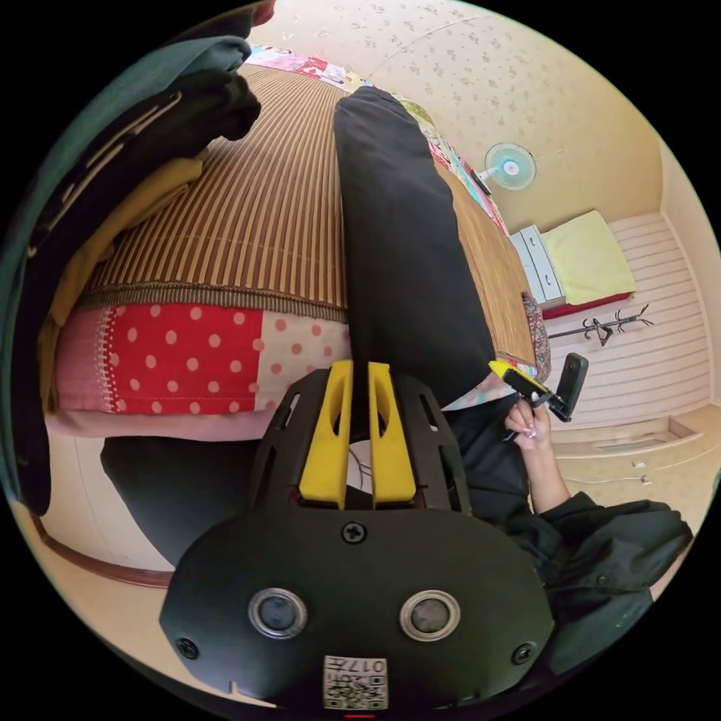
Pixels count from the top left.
What's the camera's distance to the surface at x=502, y=207, in centimetres? Leave out the unit.

161.3

Which one is closer up, the surface at x=492, y=304 or the surface at x=213, y=327?

surface at x=213, y=327

170 centimeters — is the surface at x=506, y=264 closer than that to the camera?

Yes.

dist the surface at x=506, y=264 to the surface at x=496, y=405, in centimetres? Leave out the unit.

75.8

What depth would a depth sensor at the camera report for the surface at x=505, y=399, in centimetres? Leave out the unit.

63.1

How far do you reckon the surface at x=483, y=408 is from the surface at x=505, y=399, in centimetres? Leave out the unit.

9.0

